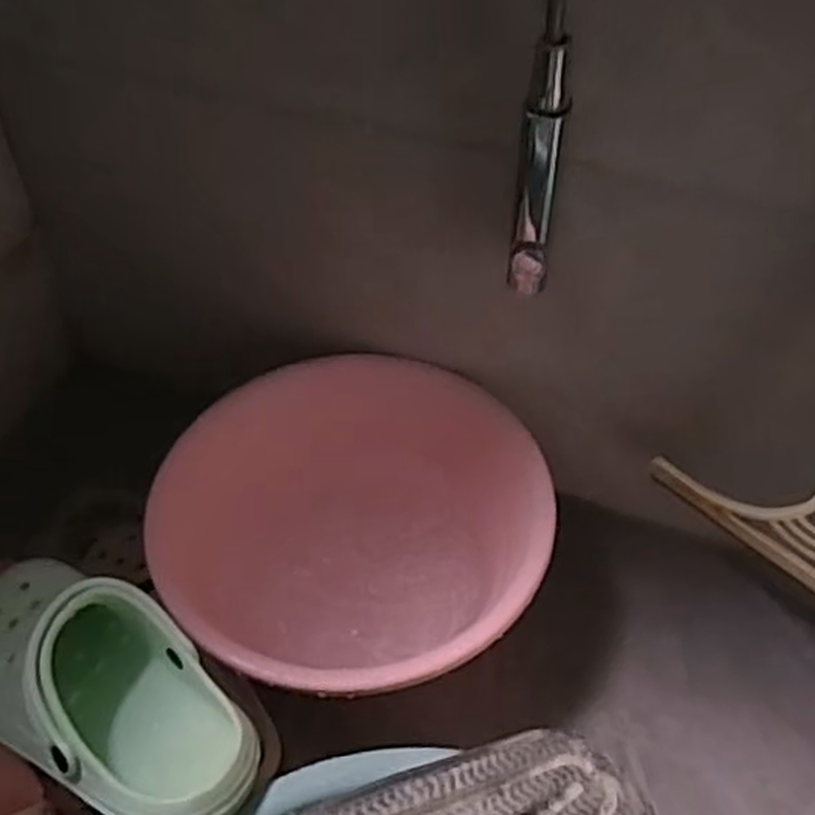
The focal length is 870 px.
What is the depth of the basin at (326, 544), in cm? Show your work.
Edges: (143, 523), (557, 523)
Actual span: about 33.7 cm
Span in pixels = 557 - 143 = 414 px
Depth = focal length * actual span / span in pixels = 870 * 33.7 / 414 = 70.8 cm
